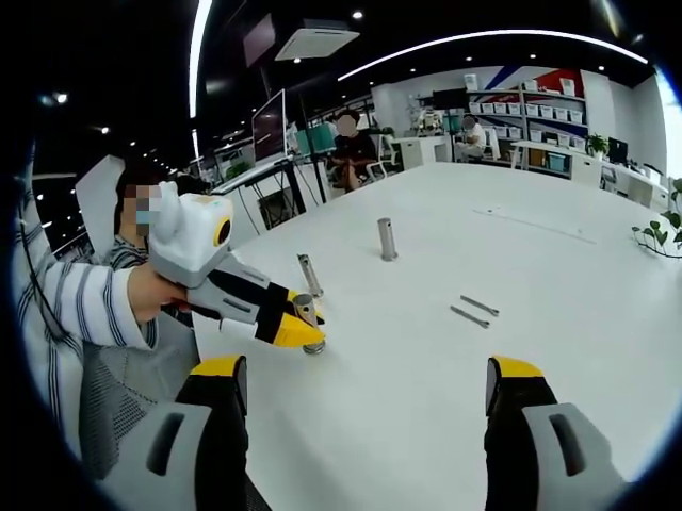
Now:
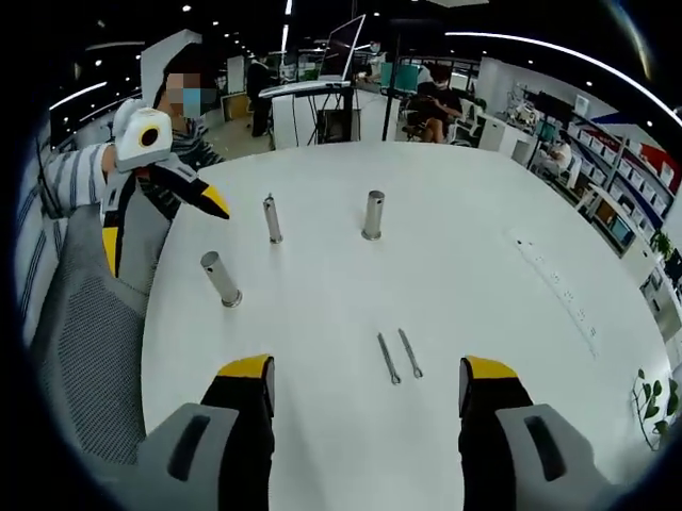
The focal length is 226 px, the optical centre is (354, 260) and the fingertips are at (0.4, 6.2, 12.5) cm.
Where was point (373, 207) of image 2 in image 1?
[386, 230]
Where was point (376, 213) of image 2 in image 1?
[389, 235]
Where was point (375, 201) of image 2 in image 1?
[386, 225]
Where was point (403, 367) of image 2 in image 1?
[483, 315]
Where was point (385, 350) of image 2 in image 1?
[462, 313]
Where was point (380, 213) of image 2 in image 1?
[391, 234]
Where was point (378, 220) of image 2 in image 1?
[392, 241]
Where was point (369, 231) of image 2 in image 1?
[388, 253]
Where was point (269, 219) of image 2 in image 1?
[308, 276]
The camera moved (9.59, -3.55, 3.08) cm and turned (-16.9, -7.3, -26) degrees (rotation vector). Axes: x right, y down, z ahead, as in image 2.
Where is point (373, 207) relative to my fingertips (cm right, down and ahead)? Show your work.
In image 1: (386, 230)
Lens distortion: small
Corrected for the turn = (386, 230) rotated by (16.9, 7.3, 26) degrees = (446, 184)
Parallax in x = 446 - 373 = 73 px
Pixels from centre = 446 - 354 = 92 px
Depth = (focal length * move right - pixels from centre * move ahead) / parallax = (226 * 9.59 - 92 * 3.08) / 73 = (2167.34 - 283.36) / 73 = 1883.98 / 73 = 25.8 cm
Right of the camera = (x - centre x) * depth / focal length = (373 - 354) * 25.8 / 226 = 2.2 cm
Down from the camera = (y - centre y) * depth / focal length = (207 - 260) * 25.8 / 226 = -6.1 cm
From the fingertips = (right, down, depth) - fingertips = (2.2, -6.1, 25.8) - (0.4, 6.2, 12.5) = (1.8, -12.3, 13.3) cm
Between the fingers? no
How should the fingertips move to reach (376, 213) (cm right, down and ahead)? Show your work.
In image 1: (389, 235)
Lens distortion: small
Corrected for the turn = (389, 235) rotated by (16.9, 7.3, 26) degrees = (446, 191)
Parallax in x = 446 - 376 = 70 px
Pixels from centre = 446 - 354 = 92 px
Depth = (focal length * move right - pixels from centre * move ahead) / parallax = (226 * 9.59 - 92 * 3.08) / 70 = (2167.34 - 283.36) / 70 = 1883.98 / 70 = 26.9 cm
Right of the camera = (x - centre x) * depth / focal length = (376 - 354) * 26.9 / 226 = 2.6 cm
Down from the camera = (y - centre y) * depth / focal length = (213 - 260) * 26.9 / 226 = -5.6 cm
From the fingertips = (right, down, depth) - fingertips = (2.6, -5.6, 26.9) - (0.4, 6.2, 12.5) = (2.2, -11.8, 14.4) cm
Between the fingers? no
